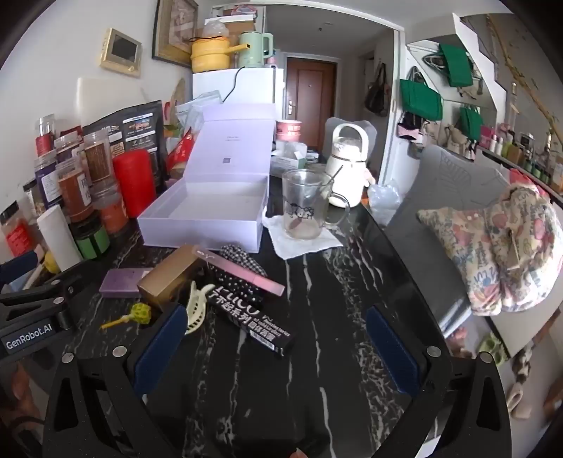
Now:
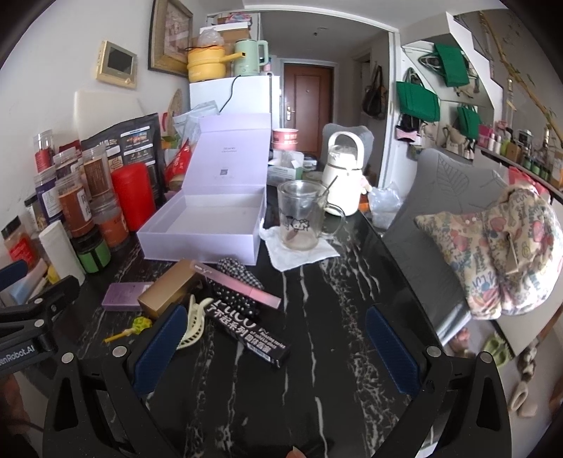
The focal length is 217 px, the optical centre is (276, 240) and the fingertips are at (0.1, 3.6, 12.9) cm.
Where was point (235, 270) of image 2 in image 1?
[238, 256]
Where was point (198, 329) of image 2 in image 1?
[200, 316]
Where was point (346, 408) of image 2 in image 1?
[351, 398]
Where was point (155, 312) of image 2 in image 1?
[154, 298]
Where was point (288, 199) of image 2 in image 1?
[292, 187]
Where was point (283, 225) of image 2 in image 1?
[286, 213]
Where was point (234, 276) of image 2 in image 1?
[237, 263]
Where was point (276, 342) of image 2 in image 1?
[280, 330]
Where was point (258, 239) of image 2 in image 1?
[261, 226]
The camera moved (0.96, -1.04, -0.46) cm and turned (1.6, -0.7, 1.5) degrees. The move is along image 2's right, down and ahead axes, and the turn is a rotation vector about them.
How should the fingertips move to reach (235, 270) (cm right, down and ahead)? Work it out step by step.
Same point in image 1: (238, 256)
Lens distortion: small
With the camera's turn undone = (238, 256) rotated by (-1.6, 0.7, -1.5) degrees = (241, 263)
Parallax in y = 263 − 270 = -7 px, too small to triangulate
Depth ≈ 30.8 cm
Right of the camera = (x − centre x) × depth ÷ focal length = (235 − 276) × 30.8 ÷ 217 = -5.8 cm
Down from the camera = (y − centre y) × depth ÷ focal length = (270 − 240) × 30.8 ÷ 217 = 4.3 cm
From the fingertips = (right, down, depth) − fingertips = (-5.8, 4.3, 30.8) − (0.1, 3.6, 12.9) = (-5.9, 0.7, 17.9) cm
If I closed now, would that point be between the fingertips? no
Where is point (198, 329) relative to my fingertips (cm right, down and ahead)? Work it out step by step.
Same point in image 1: (200, 316)
Lens distortion: too large to triangulate
Depth ≈ 24.2 cm
Right of the camera ≈ -9.7 cm
Down from the camera ≈ 11.0 cm
From the fingertips = (right, down, depth) − fingertips = (-9.7, 11.0, 24.2) − (0.1, 3.6, 12.9) = (-9.8, 7.4, 11.3) cm
If I closed now, would that point be between the fingertips? no
